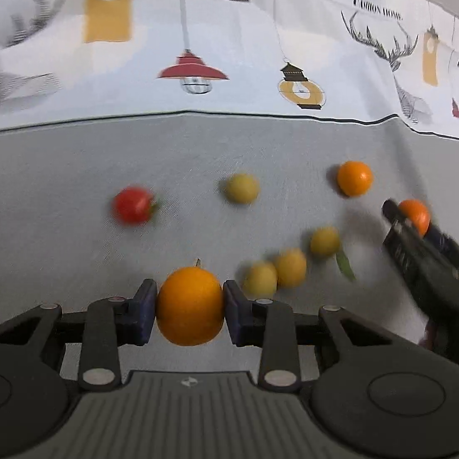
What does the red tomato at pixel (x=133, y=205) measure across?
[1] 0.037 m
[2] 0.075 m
1
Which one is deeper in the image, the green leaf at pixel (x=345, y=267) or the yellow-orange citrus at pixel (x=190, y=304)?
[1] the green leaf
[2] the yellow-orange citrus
1
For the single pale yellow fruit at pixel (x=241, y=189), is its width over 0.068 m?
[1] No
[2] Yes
1
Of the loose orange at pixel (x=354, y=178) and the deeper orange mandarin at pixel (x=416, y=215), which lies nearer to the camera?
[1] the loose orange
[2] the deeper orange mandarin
2
